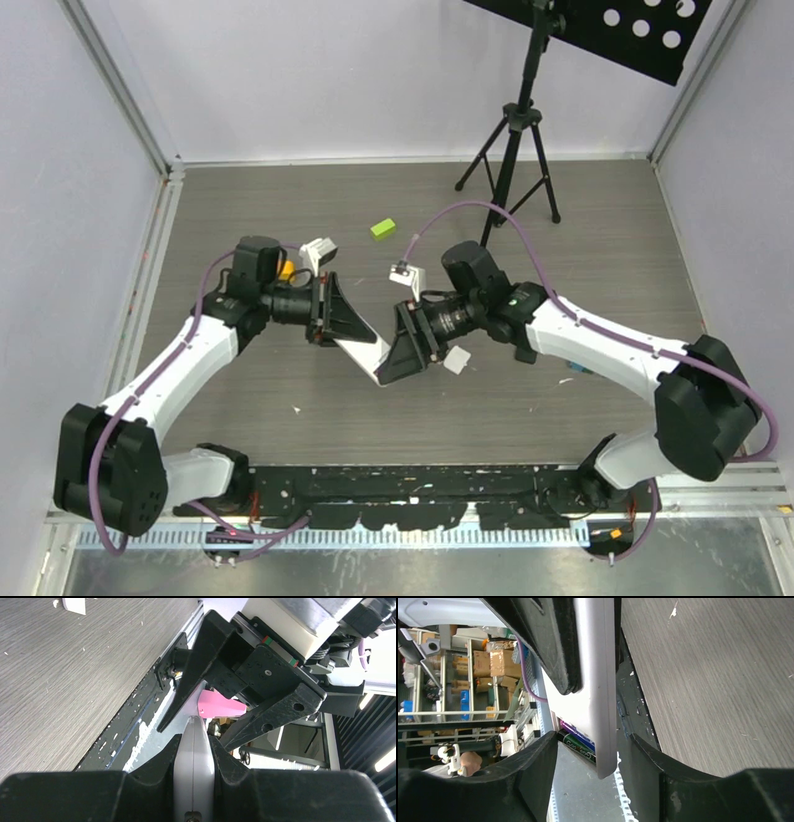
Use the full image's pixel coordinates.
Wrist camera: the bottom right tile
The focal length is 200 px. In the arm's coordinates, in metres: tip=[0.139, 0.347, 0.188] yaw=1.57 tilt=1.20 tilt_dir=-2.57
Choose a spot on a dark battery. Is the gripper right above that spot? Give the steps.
Dark battery: at (579, 748)
Where the gripper would land: (709, 726)
Offset right in the image: about 0.018 m, ignoring height (the point only appears left of the landing spot because of the viewpoint)
Offset up in the image: about -0.007 m
Image right, in the arm's axes = (cos(yaw), sin(yaw)) = (cos(1.57), sin(1.57)) = (0.001, 1.000)
Image up, in the arm's axes = (-sin(yaw), cos(yaw)) = (-1.000, 0.001)
Move = offset right * image right + offset up * image up = 0.018 * (0.001, 1.000) + (-0.007) * (-1.000, 0.001) = (0.007, 0.018) m
New position = tip + move = (0.139, 0.347) + (0.007, 0.018) = (0.146, 0.365) m
Length of the move = sqrt(0.007^2 + 0.018^2) = 0.019 m
Lined up (within 0.02 m)? 0.019 < 0.02, so yes
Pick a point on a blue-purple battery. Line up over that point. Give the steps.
Blue-purple battery: at (577, 733)
Where the gripper would land: (709, 726)
Offset right in the image: about 0.022 m, ignoring height (the point only appears left of the landing spot because of the viewpoint)
Offset up in the image: about 0.002 m
Image right, in the arm's axes = (cos(yaw), sin(yaw)) = (cos(1.57), sin(1.57)) = (0.001, 1.000)
Image up, in the arm's axes = (-sin(yaw), cos(yaw)) = (-1.000, 0.001)
Move = offset right * image right + offset up * image up = 0.022 * (0.001, 1.000) + 0.002 * (-1.000, 0.001) = (-0.002, 0.022) m
New position = tip + move = (0.139, 0.347) + (-0.002, 0.022) = (0.137, 0.369) m
Length of the move = sqrt((-0.002)^2 + 0.022^2) = 0.022 m
Already lined up (within 0.02 m)? 0.022 >= 0.02, so no
